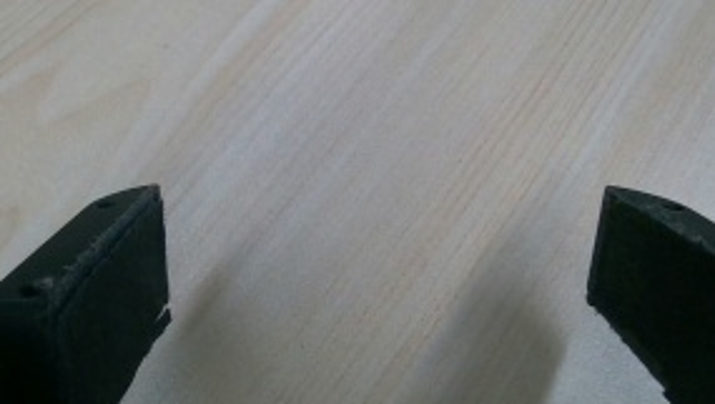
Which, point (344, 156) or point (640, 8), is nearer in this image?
point (344, 156)

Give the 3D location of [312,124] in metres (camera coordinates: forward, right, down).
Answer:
(0.128, -0.011, -0.018)

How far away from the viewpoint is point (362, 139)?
0.128 metres

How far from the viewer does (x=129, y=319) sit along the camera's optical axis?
0.252 ft

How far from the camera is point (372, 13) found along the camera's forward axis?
0.141 m

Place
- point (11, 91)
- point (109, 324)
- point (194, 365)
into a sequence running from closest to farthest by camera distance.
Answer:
1. point (109, 324)
2. point (194, 365)
3. point (11, 91)

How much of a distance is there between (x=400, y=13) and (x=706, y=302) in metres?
0.098

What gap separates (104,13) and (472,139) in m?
0.100

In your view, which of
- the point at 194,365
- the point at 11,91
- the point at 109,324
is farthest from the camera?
the point at 11,91

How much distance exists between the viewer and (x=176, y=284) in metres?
0.113

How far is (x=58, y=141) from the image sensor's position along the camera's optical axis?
124 millimetres

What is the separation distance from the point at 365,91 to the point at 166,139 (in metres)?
0.049

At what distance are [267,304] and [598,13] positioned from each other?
0.372 ft

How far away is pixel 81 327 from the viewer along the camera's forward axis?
0.065m

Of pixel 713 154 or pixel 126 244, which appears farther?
pixel 713 154

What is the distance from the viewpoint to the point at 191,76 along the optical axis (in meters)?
0.132

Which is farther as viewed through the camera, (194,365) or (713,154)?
(713,154)

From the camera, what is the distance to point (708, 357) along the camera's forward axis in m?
0.074

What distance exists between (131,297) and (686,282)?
3.07 inches

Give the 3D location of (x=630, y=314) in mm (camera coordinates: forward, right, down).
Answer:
(88, 43, 18)

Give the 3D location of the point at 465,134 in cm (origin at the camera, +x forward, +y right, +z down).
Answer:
(12.9, 2.5, -1.6)

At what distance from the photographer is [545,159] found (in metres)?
0.128

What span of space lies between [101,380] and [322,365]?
48 mm
